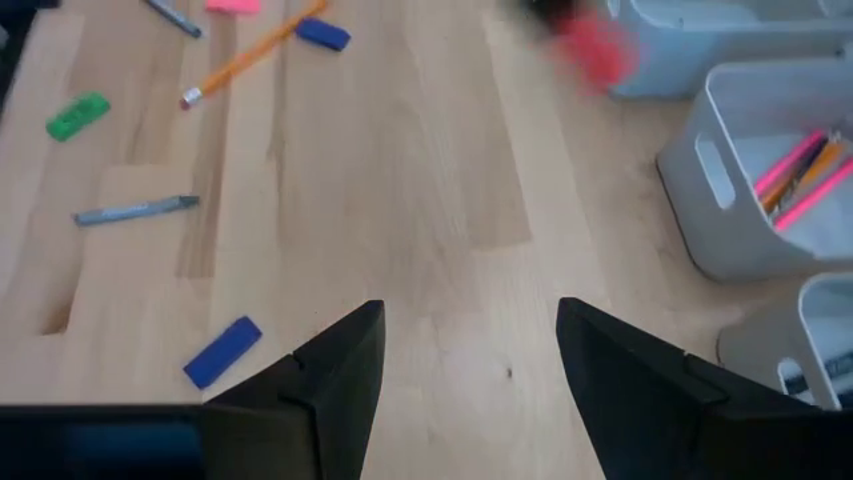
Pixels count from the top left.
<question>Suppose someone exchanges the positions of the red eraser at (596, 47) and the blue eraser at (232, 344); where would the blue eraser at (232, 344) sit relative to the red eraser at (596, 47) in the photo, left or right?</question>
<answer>Right.</answer>
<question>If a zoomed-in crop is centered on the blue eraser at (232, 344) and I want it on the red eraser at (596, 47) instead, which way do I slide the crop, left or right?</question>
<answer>Right.</answer>
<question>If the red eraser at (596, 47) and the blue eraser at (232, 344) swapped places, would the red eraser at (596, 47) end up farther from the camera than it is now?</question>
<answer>Yes.</answer>
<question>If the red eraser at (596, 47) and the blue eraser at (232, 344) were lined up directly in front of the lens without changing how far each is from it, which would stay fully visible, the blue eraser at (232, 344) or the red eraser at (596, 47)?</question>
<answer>The red eraser.</answer>
